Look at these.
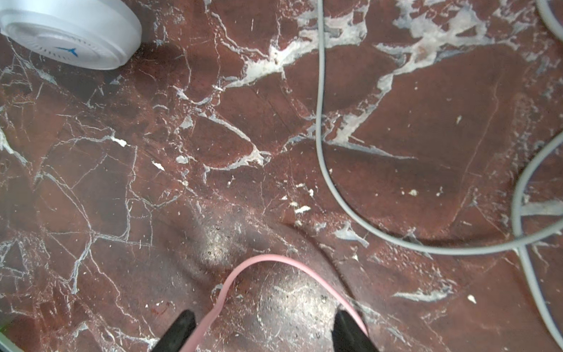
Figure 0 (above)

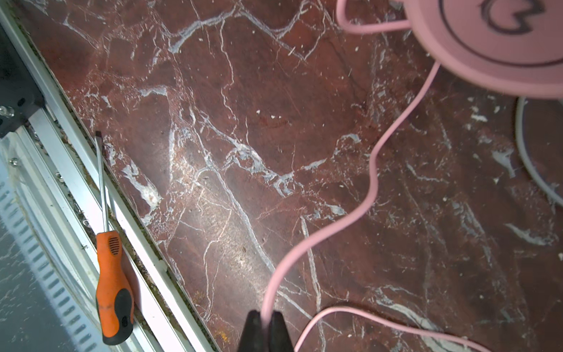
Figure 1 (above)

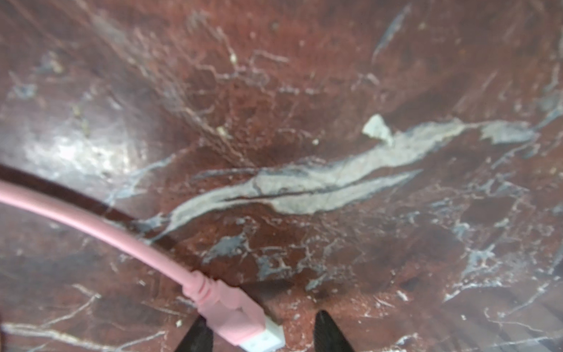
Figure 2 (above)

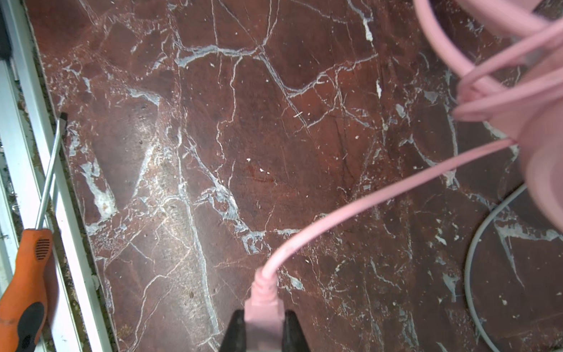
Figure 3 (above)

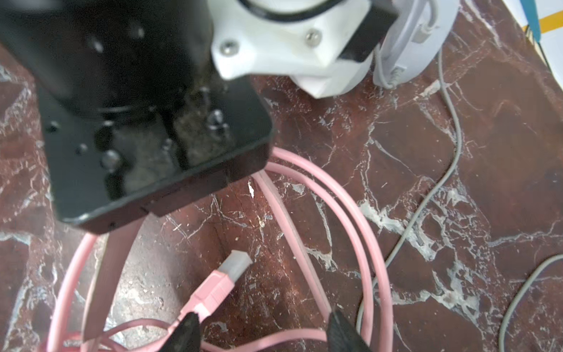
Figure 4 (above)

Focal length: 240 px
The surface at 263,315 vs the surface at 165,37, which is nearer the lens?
The surface at 165,37.
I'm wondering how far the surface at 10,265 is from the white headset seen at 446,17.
Approx. 42.2 centimetres.
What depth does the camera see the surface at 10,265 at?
Approx. 19.5 centimetres.
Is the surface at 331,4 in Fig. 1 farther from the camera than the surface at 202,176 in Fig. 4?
Yes.
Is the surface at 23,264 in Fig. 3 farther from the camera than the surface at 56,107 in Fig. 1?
No.
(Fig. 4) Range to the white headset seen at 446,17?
Approx. 20.9 centimetres.
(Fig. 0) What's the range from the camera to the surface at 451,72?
Approx. 16.8 centimetres.
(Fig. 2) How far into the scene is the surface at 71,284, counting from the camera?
Approx. 7.1 centimetres.
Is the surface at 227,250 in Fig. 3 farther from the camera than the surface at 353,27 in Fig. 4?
Yes.
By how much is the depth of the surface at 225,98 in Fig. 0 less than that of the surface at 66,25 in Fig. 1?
4.7 centimetres.
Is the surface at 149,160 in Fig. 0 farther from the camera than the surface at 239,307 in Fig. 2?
Yes.
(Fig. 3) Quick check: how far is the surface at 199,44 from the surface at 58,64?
Approx. 13.4 centimetres.
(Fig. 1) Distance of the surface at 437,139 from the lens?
Approx. 22.4 centimetres.
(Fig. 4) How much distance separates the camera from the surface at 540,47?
Approx. 36.3 centimetres.
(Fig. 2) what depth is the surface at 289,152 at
Approx. 6.8 centimetres.
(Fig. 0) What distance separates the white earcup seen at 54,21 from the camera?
Approx. 15.1 centimetres.
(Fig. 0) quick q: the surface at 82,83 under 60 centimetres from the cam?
Yes.
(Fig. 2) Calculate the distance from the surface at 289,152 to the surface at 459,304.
Approx. 12.3 centimetres.
